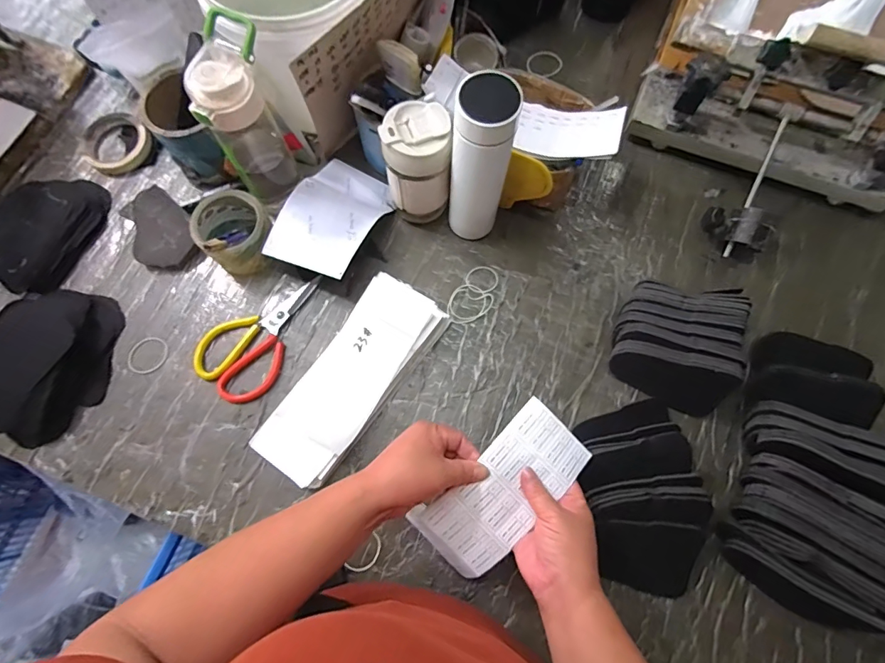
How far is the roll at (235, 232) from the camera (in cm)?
58.3
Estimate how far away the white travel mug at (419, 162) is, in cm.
56.2
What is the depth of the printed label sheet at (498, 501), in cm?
43.8
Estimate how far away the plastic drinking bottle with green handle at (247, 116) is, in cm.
52.3
